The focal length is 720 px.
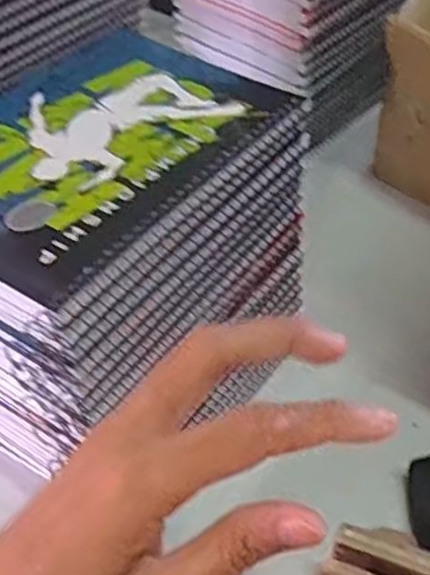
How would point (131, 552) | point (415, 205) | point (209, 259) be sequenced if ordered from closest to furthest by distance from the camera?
point (131, 552), point (209, 259), point (415, 205)

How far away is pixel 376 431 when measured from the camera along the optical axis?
22.7 cm

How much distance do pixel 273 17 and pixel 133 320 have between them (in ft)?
1.08

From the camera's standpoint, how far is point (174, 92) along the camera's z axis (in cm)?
41.9

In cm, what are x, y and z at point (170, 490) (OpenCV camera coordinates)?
(-1.4, 6.2, 22.3)

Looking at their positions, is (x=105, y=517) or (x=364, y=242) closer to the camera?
(x=105, y=517)

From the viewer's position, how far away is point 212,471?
0.22m

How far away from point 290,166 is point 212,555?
258 millimetres

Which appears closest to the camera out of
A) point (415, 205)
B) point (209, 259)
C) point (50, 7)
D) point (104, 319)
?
point (104, 319)

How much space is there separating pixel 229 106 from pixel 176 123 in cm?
3.4

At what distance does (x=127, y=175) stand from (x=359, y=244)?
12.50 inches

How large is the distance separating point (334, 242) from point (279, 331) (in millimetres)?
408

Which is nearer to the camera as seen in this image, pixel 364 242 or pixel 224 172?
pixel 224 172

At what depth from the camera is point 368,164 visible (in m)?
0.64

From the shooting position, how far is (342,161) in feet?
2.12

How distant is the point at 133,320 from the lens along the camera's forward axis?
13.98 inches

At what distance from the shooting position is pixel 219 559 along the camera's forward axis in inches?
8.68

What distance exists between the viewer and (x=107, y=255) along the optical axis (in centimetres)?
32.9

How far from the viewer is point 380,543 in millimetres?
317

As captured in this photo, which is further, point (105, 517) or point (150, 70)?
point (150, 70)

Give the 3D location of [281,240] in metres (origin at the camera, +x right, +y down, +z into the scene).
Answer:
(0.042, -0.029, 0.449)

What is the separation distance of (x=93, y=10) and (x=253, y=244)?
27.9 centimetres

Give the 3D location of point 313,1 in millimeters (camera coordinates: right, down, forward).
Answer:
(75, -215, 546)
